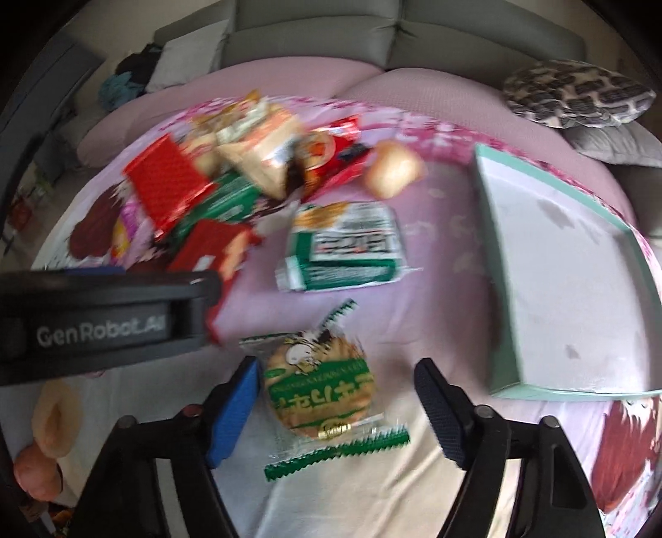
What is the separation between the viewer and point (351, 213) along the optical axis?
0.141 meters

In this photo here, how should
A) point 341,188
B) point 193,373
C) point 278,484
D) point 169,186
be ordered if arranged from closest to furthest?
point 278,484
point 193,373
point 169,186
point 341,188

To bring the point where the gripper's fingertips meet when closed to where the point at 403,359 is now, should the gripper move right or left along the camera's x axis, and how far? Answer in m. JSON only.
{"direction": "right", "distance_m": 0.033}

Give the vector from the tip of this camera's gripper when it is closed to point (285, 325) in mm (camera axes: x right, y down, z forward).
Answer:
(-28, -18, 4)

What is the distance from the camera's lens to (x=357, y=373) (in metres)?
0.095

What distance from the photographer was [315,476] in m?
0.093

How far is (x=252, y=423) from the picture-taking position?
0.348 ft

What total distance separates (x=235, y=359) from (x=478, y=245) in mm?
174

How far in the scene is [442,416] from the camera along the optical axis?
7.9cm

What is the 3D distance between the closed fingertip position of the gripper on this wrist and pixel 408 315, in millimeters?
46

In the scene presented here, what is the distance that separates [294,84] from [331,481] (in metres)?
0.642

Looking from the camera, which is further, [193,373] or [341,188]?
[341,188]

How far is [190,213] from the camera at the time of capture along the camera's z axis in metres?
0.152

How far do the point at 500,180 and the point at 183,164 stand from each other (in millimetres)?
295

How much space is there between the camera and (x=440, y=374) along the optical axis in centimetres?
9.2

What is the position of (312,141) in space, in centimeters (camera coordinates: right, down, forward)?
(-1.7, -10.5, 15.6)

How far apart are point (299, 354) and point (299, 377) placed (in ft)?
0.033

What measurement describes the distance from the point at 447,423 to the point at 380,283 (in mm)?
85

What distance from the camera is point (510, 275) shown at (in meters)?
0.146

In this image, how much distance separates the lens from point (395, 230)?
13.5cm

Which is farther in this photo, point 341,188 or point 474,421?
point 341,188

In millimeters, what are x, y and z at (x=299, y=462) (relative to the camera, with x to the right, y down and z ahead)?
(-15, 68, 85)

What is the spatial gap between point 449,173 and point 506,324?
0.163 m

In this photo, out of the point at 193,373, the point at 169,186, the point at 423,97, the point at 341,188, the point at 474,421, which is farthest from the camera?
the point at 423,97

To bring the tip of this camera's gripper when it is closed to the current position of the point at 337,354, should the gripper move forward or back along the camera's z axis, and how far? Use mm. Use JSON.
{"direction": "back", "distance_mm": 30}

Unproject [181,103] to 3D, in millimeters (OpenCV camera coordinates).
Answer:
(-427, -520, 457)

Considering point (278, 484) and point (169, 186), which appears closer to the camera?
point (278, 484)
